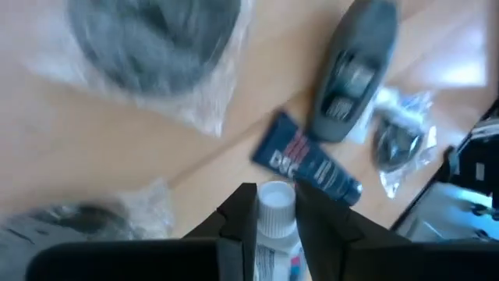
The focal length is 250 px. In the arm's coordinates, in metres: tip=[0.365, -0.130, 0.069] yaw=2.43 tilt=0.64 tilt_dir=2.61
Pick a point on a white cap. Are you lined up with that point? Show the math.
White cap: at (274, 211)
Going straight down, the gripper lands at: (214, 157)
Offset right in the image ~ -0.012 m, ignoring height (the point only appears right of the landing spot because of the viewpoint)
Offset up in the image ~ -0.001 m
Image right, in the arm's axes = (cos(yaw), sin(yaw)) = (cos(2.43), sin(2.43)) = (-0.757, 0.653)
Image up, in the arm's axes = (-sin(yaw), cos(yaw)) = (-0.653, -0.757)
Move = offset right * image right + offset up * image up = -0.012 * (-0.757, 0.653) + (-0.001) * (-0.653, -0.757) = (0.010, -0.007) m
Target = tip + move = (0.365, -0.130) + (0.010, -0.007) = (0.375, -0.137) m
Distance to move = sqrt(0.010**2 + (-0.007)**2) = 0.012 m
Lined up (within 0.02 m)? 0.012 < 0.02, so yes
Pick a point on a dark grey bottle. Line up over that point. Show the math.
Dark grey bottle: at (355, 66)
Going straight down, the gripper lands at: (214, 157)
Offset right in the image ~ 0.100 m
Offset up in the image ~ 0.055 m
Image right, in the arm's axes = (cos(yaw), sin(yaw)) = (cos(2.43), sin(2.43)) = (-0.757, 0.653)
Image up, in the arm's axes = (-sin(yaw), cos(yaw)) = (-0.653, -0.757)
Move = offset right * image right + offset up * image up = 0.100 * (-0.757, 0.653) + 0.055 * (-0.653, -0.757) = (-0.112, 0.024) m
Target = tip + move = (0.365, -0.130) + (-0.112, 0.024) = (0.253, -0.106) m
Distance to move = sqrt((-0.112)**2 + 0.024**2) = 0.115 m
Lined up to begin with (within 0.02 m)? 0.115 >= 0.02, so no
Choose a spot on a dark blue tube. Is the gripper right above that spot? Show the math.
Dark blue tube: at (307, 159)
Going straight down, the gripper lands at: (214, 157)
Offset right in the image ~ 0.071 m
Offset up in the image ~ -0.012 m
Image right, in the arm's axes = (cos(yaw), sin(yaw)) = (cos(2.43), sin(2.43)) = (-0.757, 0.653)
Image up, in the arm's axes = (-sin(yaw), cos(yaw)) = (-0.653, -0.757)
Move = offset right * image right + offset up * image up = 0.071 * (-0.757, 0.653) + (-0.012) * (-0.653, -0.757) = (-0.046, 0.055) m
Target = tip + move = (0.365, -0.130) + (-0.046, 0.055) = (0.319, -0.075) m
Distance to move = sqrt((-0.046)**2 + 0.055**2) = 0.072 m
Lined up (within 0.02 m)? 0.072 >= 0.02, so no
